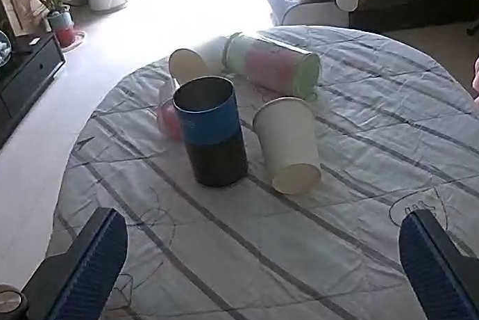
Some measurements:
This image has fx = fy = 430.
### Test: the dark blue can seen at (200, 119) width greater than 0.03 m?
Yep.

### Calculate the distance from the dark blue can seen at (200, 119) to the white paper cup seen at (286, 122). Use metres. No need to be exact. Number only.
0.10

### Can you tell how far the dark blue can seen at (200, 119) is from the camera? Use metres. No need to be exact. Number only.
0.42

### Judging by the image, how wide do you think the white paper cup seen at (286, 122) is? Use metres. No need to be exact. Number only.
0.06

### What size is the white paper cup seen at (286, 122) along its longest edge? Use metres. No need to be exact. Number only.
0.10

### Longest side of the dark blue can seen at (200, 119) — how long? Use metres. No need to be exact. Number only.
0.12

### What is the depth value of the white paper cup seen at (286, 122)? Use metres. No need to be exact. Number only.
0.46

